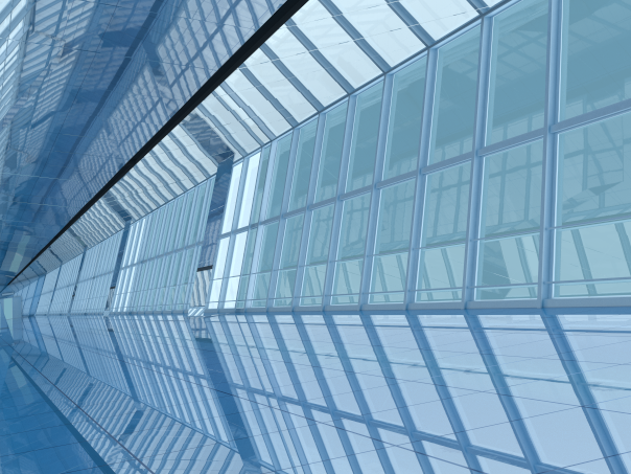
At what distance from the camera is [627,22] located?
156 feet

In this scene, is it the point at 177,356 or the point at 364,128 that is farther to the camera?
the point at 364,128

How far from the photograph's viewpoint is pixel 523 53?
44.1 metres

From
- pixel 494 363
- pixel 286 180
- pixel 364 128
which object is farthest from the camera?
pixel 364 128

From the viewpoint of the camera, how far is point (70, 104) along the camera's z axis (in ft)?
47.9

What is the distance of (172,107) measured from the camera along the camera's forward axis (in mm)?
14412

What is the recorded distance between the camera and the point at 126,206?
34.1 meters

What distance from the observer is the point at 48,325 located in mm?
40414

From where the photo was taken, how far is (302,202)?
132 ft

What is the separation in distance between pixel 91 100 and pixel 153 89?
1516 mm

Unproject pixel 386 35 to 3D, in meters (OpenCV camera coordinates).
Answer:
(1.09, -3.00, 13.31)

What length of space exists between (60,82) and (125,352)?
4142 mm

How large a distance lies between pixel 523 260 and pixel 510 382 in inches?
1392

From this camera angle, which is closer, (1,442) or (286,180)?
(1,442)

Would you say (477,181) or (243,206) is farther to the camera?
(243,206)

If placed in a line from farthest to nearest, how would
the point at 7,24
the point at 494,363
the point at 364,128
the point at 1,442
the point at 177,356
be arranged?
the point at 364,128 → the point at 177,356 → the point at 7,24 → the point at 494,363 → the point at 1,442

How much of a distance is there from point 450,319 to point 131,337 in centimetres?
882

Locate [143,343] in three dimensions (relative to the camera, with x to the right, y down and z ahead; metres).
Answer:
(-2.89, 1.68, 15.92)

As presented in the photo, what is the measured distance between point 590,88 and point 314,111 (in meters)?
28.2

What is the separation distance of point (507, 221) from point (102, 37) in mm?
31503

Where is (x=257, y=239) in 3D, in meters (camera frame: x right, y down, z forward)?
(-1.60, 0.00, 25.37)

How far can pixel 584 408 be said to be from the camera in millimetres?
4716

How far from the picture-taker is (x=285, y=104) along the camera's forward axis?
1800cm
